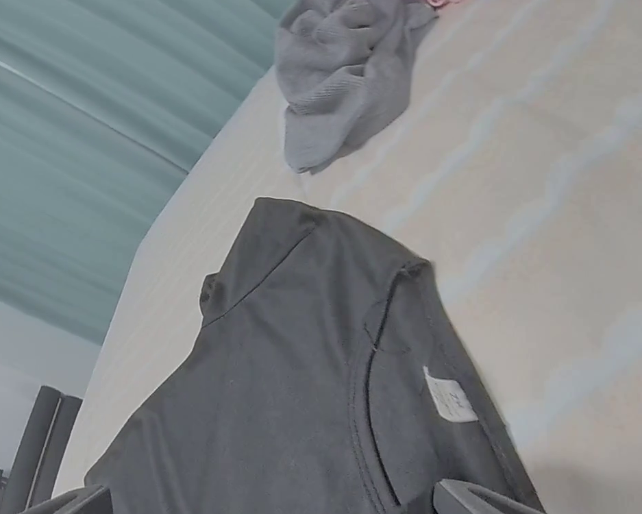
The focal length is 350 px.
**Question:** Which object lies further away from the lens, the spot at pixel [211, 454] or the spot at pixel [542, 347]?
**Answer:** The spot at pixel [211, 454], it's more distant.

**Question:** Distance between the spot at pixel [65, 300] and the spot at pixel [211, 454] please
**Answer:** They're about 2.447 meters apart.

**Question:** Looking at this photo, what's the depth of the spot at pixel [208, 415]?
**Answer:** 0.279 meters or so.

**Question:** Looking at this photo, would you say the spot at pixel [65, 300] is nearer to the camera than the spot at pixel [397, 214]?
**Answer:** no

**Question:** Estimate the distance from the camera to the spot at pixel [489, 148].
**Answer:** The camera is 0.215 meters from the spot at pixel [489, 148].

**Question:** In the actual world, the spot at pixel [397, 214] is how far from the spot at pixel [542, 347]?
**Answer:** Estimated: 0.137 meters.

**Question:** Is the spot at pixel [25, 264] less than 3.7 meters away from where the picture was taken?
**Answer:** yes

